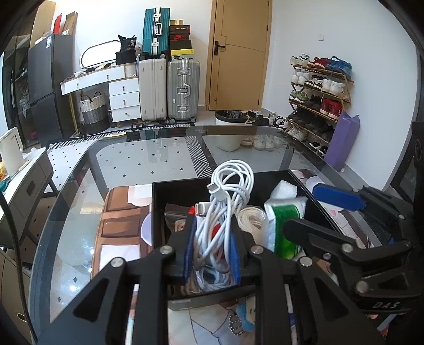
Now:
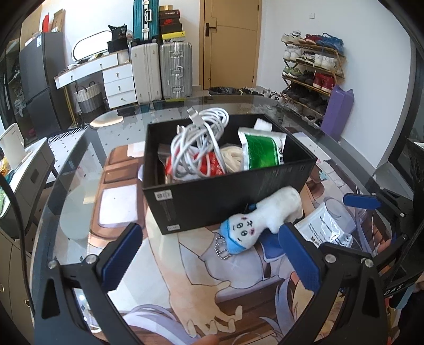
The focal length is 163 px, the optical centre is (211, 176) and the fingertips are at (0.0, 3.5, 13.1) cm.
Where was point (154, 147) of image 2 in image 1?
[161, 207]
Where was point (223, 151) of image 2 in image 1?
[240, 213]
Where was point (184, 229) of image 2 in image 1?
[196, 306]
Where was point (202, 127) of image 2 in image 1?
[224, 202]
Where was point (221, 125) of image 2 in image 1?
[246, 193]
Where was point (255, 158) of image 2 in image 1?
[279, 235]
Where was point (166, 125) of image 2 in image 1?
[176, 183]
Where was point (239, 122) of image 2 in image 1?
[261, 180]
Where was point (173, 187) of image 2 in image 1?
[193, 296]
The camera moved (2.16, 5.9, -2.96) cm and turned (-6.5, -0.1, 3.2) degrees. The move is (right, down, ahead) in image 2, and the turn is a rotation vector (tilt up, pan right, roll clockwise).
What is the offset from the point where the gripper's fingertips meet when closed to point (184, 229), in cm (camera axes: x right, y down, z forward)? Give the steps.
Match in image 1: (196, 306)
Lens distortion: too large to triangulate
Depth by eye ~ 16.5 cm
Right of the camera ~ -2.9 cm
Down from the camera ~ 5.6 cm
Offset = (right, down, depth) - fingertips = (-2.9, 5.6, 16.5) - (0.0, 3.5, 13.1) = (-2.9, 2.1, 3.4) cm
Between the fingers? no
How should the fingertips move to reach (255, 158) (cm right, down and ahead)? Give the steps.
Match in image 1: (279, 235)
Lens distortion: too large to triangulate
Depth by eye ~ 17.1 cm
Right of the camera ~ 4.8 cm
Down from the camera ~ -1.9 cm
Offset = (right, down, depth) - fingertips = (4.8, -1.9, 17.1) - (0.0, 3.5, 13.1) = (4.8, -5.4, 4.0) cm
Between the fingers? no
